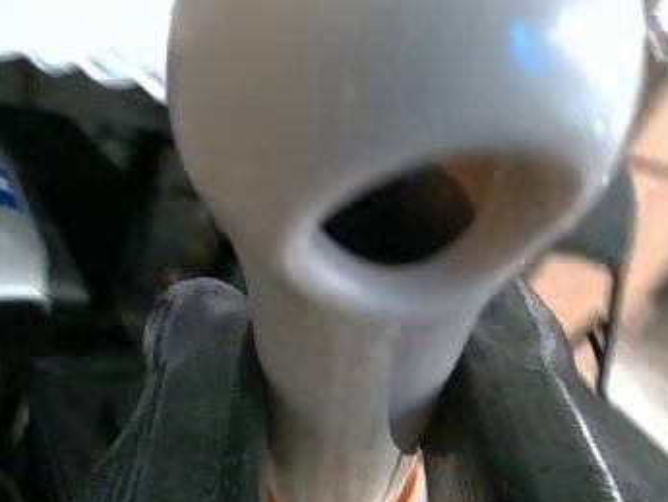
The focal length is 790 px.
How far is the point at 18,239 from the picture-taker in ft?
2.323

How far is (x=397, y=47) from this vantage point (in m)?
0.064

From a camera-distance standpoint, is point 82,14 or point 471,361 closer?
point 471,361

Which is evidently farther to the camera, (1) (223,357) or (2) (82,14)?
(2) (82,14)

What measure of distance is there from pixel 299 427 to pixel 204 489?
0.079 feet

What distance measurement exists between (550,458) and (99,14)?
0.658m

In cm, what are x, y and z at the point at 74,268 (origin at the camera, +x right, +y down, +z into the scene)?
(-26.0, 1.7, 77.3)

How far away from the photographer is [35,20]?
61.8 centimetres

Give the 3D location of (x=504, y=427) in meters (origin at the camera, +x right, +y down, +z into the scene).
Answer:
(0.014, 0.015, 0.066)

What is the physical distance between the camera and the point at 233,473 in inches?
2.45

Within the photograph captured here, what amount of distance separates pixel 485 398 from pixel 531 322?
0.014 m

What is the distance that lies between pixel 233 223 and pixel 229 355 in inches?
0.65

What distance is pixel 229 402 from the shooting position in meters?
0.069

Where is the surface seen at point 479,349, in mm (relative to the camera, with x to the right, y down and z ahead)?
(14, 9, 76)

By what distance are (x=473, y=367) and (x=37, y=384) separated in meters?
0.930

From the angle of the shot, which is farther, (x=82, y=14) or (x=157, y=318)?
(x=82, y=14)

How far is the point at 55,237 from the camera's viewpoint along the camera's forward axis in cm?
78.2

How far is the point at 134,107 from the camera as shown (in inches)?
28.47

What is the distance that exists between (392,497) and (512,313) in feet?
0.100

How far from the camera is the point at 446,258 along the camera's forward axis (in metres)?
0.066

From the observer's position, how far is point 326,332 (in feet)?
0.228
